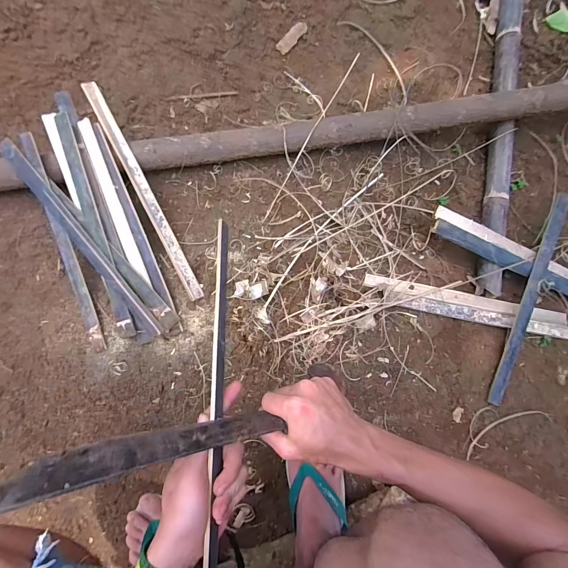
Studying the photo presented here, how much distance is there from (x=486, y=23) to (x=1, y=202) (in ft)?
3.74

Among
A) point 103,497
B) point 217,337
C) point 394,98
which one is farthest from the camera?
point 394,98

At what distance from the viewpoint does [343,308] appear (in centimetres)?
63.6

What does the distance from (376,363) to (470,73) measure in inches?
27.24

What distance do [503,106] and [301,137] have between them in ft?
1.32

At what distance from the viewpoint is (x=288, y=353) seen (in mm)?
623

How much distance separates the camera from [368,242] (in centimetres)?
68.1

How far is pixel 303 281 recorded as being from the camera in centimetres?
64.3

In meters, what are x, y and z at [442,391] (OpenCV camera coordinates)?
(0.327, 0.222, 0.649)

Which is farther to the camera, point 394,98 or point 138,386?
point 394,98

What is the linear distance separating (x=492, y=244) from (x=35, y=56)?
1051 millimetres

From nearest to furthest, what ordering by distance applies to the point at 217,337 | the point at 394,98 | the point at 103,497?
the point at 217,337 < the point at 103,497 < the point at 394,98

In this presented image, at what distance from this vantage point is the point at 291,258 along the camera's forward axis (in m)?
0.65

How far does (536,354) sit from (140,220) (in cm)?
85.5

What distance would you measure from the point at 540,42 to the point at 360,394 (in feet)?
2.96

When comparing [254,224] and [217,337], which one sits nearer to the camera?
[217,337]

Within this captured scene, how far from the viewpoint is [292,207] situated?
68.3cm

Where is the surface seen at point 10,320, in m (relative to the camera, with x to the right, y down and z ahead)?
(-0.547, 0.074, 0.635)

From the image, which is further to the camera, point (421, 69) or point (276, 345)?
point (421, 69)

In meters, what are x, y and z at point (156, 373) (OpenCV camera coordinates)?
(-0.248, 0.175, 0.614)

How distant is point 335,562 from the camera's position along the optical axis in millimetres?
253

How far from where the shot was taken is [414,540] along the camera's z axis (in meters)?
0.20

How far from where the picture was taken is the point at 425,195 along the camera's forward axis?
709 millimetres
